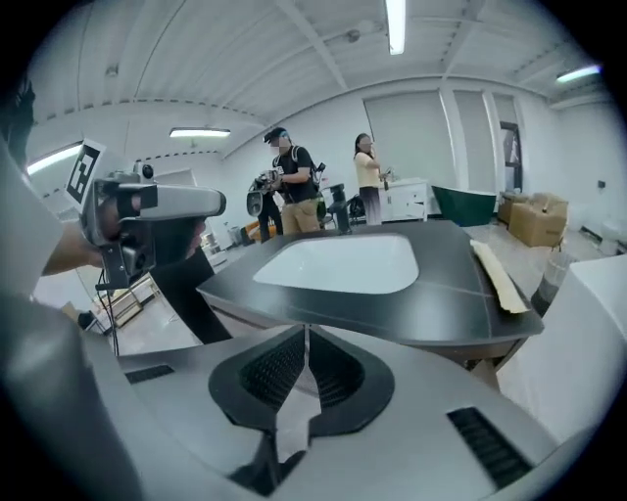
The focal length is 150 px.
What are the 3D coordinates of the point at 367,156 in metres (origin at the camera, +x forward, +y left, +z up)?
(1.532, -0.670, 1.133)

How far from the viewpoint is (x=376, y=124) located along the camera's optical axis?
2.19 metres

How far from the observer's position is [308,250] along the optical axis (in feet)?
1.96

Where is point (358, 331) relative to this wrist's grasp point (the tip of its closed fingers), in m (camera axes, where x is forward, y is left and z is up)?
(0.073, -0.069, -0.055)

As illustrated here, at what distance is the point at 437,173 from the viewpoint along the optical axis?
2.13 meters

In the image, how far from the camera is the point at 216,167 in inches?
138.35

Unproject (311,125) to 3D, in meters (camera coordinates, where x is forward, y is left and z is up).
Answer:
(2.559, 0.013, 2.619)

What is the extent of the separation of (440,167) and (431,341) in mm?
3438

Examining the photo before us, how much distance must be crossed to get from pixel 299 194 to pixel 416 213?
2.02 meters

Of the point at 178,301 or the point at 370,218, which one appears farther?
the point at 370,218

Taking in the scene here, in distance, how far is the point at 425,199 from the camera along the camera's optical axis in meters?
2.00

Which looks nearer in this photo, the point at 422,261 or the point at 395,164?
the point at 422,261

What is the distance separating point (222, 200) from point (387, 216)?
9.014 feet

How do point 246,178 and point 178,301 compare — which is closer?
point 178,301

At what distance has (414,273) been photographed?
0.25m

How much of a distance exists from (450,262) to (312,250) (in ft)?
1.48

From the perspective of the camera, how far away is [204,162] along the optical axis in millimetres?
3200

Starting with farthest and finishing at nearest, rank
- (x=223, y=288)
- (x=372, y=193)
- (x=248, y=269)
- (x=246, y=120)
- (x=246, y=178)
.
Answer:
(x=246, y=178) > (x=246, y=120) > (x=372, y=193) > (x=248, y=269) > (x=223, y=288)

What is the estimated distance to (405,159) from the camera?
90.04 inches

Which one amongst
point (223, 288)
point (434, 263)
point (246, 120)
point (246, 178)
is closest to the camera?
point (434, 263)

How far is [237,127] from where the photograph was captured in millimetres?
2620

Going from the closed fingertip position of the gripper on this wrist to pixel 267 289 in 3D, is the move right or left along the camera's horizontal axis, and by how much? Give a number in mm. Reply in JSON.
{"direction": "left", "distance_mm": 95}

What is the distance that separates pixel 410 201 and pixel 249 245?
3873 mm

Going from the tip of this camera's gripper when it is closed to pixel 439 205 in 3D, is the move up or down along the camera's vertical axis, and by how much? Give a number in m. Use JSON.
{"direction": "up", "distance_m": 0.824}

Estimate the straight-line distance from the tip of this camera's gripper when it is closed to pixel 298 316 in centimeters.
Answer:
13.8

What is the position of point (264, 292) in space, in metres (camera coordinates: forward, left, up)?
(0.325, 0.109, -0.095)

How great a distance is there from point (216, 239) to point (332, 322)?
14.629 ft
